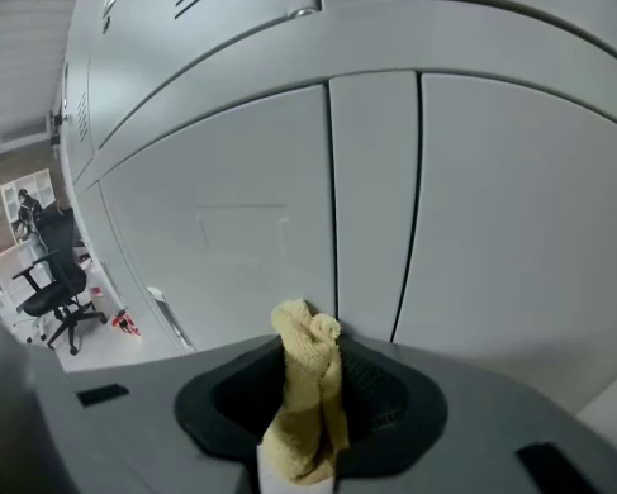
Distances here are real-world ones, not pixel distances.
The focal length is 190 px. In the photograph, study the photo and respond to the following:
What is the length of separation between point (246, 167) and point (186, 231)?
71 millimetres

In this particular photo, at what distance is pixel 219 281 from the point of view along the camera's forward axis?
12.9 cm

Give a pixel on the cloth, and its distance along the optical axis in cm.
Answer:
(308, 389), 8.3 cm

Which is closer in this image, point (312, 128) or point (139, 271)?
point (312, 128)

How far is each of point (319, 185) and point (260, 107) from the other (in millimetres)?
42

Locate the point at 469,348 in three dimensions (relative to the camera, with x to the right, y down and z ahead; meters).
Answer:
(0.087, 0.056, 0.077)

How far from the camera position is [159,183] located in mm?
112

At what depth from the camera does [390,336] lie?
9.3cm

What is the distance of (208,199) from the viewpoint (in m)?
0.10

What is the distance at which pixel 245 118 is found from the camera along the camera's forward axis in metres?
0.07

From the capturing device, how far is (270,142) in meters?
0.07

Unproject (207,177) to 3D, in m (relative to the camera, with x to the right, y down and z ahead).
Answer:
(-0.055, -0.037, 0.093)

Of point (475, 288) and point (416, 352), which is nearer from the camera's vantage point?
point (475, 288)

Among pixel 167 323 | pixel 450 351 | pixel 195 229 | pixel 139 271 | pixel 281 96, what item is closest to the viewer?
pixel 281 96

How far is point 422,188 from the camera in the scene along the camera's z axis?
0.06 meters

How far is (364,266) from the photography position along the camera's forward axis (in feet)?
0.27

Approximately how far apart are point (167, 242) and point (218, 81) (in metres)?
0.12

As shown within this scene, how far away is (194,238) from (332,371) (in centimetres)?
11.7
